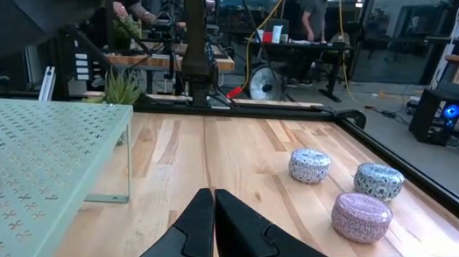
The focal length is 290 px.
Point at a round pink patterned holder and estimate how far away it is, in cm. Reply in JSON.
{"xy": [361, 215], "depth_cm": 32.8}
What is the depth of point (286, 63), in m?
4.33
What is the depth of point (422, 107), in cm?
294.7
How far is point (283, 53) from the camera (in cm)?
425.2
